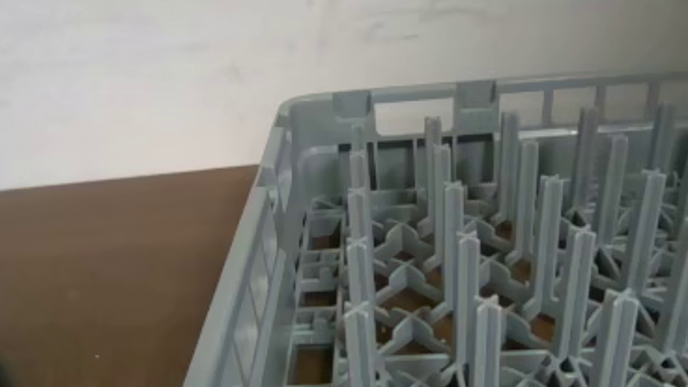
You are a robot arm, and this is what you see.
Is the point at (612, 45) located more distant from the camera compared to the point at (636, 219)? Yep.
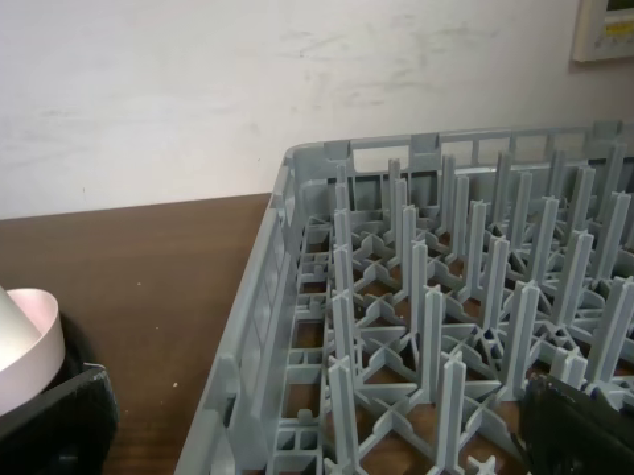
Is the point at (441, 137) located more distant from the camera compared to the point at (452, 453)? Yep.
